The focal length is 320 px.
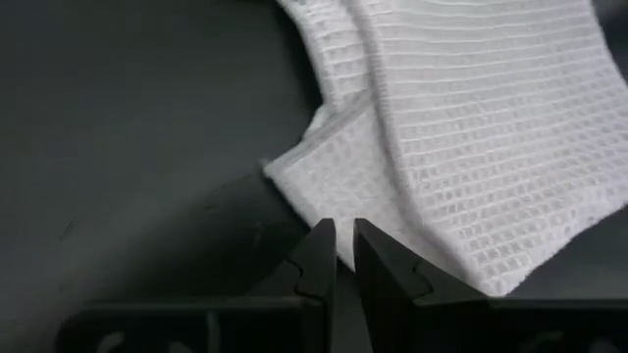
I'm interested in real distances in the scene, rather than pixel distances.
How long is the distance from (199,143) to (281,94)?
0.048 metres

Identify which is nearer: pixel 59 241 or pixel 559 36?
pixel 59 241

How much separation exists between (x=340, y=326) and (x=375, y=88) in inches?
4.66

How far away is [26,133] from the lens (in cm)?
12.9

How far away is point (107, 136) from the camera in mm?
138

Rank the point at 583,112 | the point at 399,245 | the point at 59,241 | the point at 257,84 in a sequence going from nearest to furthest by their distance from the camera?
the point at 399,245 → the point at 59,241 → the point at 257,84 → the point at 583,112

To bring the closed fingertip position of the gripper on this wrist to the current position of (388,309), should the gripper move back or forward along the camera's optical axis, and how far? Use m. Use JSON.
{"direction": "back", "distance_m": 0.039}

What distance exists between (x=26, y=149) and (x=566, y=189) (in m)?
0.267

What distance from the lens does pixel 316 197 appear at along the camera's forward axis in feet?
0.476

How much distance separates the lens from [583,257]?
211mm

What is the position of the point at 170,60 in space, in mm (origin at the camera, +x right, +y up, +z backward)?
(-69, 56, -149)

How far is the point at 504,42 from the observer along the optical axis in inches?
7.80

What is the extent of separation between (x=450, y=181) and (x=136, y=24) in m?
0.169

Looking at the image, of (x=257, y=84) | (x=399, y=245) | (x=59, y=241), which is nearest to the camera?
(x=399, y=245)

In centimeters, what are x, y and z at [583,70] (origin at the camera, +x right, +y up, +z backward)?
(18.6, 7.6, -21.9)

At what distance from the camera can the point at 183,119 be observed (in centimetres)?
14.8

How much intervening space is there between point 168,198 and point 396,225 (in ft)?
0.346

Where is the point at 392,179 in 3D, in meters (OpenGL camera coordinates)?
(0.037, 0.000, -0.153)

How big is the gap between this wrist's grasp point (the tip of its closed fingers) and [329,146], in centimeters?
5.3

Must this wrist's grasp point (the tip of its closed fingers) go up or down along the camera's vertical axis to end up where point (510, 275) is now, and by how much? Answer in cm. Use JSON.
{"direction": "down", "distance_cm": 2.8}

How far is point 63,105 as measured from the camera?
13.4cm

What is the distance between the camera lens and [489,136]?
17.5cm

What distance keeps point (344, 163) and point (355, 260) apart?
6.0 cm

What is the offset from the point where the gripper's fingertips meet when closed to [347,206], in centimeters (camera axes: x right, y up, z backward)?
(0.4, 0.7, -3.7)

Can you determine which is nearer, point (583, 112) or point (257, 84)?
point (257, 84)

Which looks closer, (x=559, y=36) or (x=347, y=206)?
(x=347, y=206)

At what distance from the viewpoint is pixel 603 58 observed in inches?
8.97
